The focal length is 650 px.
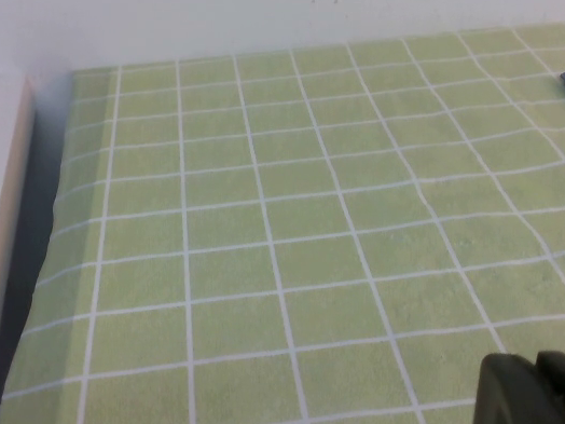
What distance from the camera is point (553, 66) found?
55.6cm

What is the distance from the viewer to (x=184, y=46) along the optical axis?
56.9cm

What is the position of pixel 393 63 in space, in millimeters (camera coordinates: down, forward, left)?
(-128, 568, -95)

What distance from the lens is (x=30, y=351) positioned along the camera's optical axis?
0.318 meters

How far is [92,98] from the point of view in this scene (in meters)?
0.526

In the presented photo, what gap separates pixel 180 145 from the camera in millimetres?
468

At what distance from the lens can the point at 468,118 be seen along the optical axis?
490 mm

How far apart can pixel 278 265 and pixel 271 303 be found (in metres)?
0.030

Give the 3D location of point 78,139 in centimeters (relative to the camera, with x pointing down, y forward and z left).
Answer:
(-5.3, 47.9, 15.0)

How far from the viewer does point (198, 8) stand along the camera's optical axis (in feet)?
1.802

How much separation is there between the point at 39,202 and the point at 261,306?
27.0cm

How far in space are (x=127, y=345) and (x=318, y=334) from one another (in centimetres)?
9.4

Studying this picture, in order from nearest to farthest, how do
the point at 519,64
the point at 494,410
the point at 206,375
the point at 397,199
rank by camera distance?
the point at 494,410
the point at 206,375
the point at 397,199
the point at 519,64

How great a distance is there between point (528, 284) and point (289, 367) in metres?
0.138

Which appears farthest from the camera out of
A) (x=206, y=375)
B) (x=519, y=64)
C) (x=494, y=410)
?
(x=519, y=64)

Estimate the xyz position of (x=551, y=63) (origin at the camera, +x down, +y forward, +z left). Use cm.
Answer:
(-12.5, 56.2, -22.6)

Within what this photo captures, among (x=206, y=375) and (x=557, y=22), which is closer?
(x=206, y=375)

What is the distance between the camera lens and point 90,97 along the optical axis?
0.528m

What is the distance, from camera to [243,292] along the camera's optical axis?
34.6cm

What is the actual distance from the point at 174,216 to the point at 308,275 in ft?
0.324

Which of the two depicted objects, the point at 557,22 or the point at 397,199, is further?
the point at 557,22

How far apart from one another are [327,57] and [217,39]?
0.097 meters

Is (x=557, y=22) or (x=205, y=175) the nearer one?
(x=205, y=175)
